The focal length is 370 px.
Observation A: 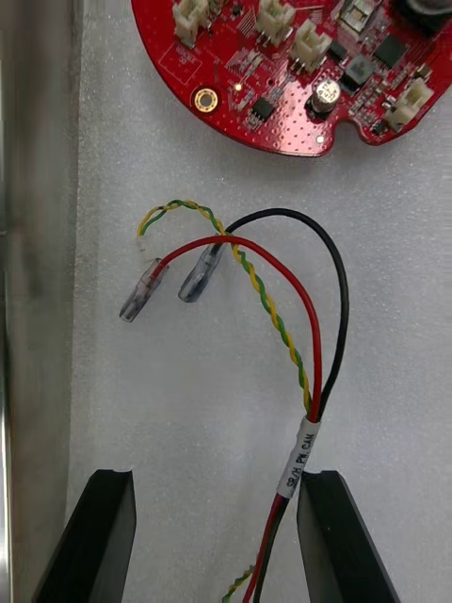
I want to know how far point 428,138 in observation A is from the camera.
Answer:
10.3 cm
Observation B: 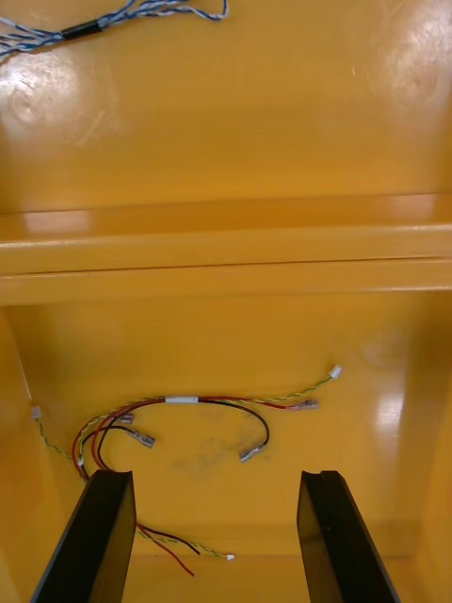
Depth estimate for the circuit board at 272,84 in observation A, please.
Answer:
9.4 cm
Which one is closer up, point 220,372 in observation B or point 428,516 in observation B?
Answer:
point 220,372 in observation B
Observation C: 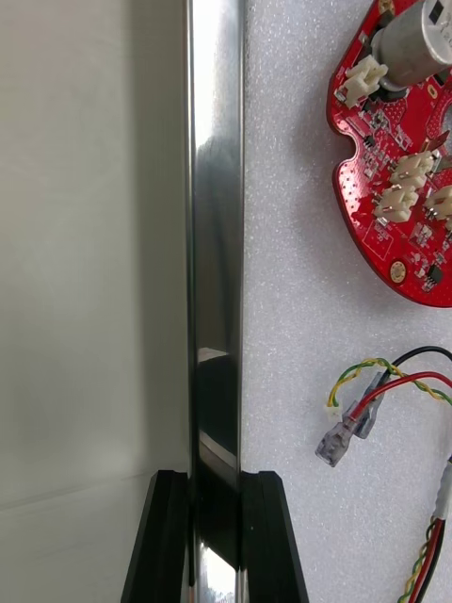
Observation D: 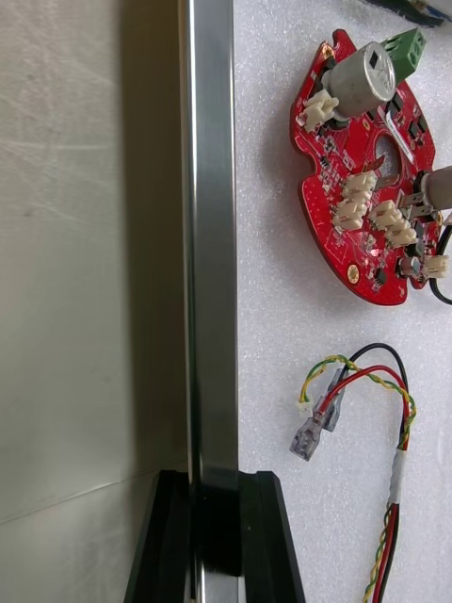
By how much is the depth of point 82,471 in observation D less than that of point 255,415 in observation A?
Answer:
2.2 cm
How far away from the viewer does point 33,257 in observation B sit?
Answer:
16.4 cm
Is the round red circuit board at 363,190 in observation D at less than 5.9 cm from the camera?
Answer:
nope
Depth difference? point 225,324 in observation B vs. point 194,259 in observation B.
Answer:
8.1 cm
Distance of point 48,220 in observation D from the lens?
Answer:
9.3 cm
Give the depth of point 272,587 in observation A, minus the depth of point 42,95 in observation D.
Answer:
4.4 cm
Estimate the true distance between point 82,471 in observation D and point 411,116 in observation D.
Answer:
19.2 cm
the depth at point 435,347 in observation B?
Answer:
24.5 cm
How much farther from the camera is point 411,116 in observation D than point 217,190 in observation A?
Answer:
5.3 cm
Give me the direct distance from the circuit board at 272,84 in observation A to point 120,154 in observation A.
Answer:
5.1 cm
